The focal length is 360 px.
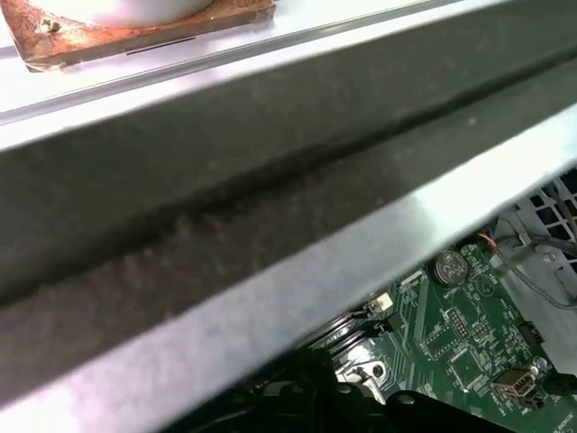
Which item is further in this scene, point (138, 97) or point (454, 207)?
point (138, 97)

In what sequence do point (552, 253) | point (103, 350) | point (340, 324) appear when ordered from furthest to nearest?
point (552, 253) → point (340, 324) → point (103, 350)

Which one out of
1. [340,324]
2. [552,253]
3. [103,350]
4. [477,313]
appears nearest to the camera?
[103,350]

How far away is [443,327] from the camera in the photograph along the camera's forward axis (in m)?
0.190

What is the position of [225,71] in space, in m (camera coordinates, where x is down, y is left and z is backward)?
(-0.096, 0.041, -0.229)

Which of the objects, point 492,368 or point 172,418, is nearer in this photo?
point 172,418

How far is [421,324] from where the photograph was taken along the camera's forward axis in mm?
187

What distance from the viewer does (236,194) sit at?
0.080ft

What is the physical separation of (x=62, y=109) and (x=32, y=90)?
0.061ft

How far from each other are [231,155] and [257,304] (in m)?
0.010

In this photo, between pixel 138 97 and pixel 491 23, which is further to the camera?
pixel 138 97

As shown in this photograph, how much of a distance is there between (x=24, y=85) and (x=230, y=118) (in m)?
0.230

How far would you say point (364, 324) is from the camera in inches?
6.84

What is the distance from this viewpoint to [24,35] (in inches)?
7.58

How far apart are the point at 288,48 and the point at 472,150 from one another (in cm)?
24.2

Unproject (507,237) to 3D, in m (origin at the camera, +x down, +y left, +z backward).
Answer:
(0.011, -0.149, -0.241)

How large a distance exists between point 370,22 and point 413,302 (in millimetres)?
211

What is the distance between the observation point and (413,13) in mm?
283

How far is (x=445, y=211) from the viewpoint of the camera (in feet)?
0.096

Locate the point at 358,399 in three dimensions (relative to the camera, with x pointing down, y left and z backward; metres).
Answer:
(0.048, -0.019, -0.096)

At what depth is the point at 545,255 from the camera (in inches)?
9.33

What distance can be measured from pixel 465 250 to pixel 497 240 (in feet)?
0.154

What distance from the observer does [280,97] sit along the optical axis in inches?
1.03
